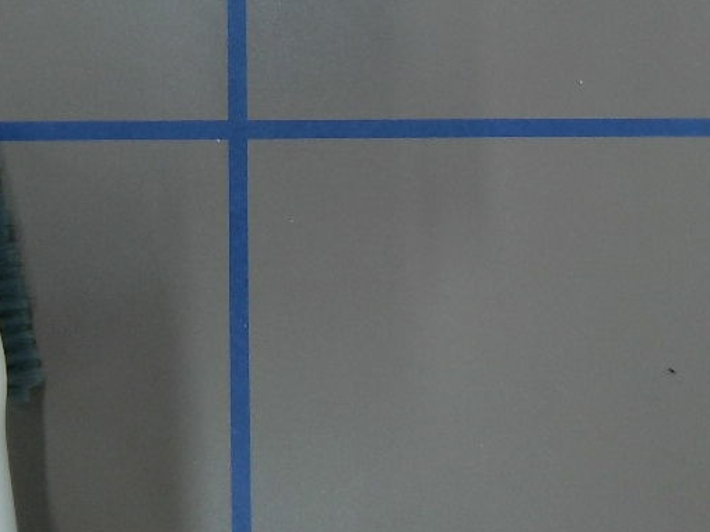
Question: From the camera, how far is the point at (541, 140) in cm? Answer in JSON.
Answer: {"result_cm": 35.3}

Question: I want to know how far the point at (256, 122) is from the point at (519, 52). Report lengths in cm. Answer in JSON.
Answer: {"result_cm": 14.7}

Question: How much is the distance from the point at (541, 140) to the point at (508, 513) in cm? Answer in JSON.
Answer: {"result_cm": 20.0}

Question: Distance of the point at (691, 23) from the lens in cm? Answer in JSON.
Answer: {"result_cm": 36.3}

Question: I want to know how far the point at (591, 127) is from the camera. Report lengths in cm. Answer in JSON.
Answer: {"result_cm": 35.5}

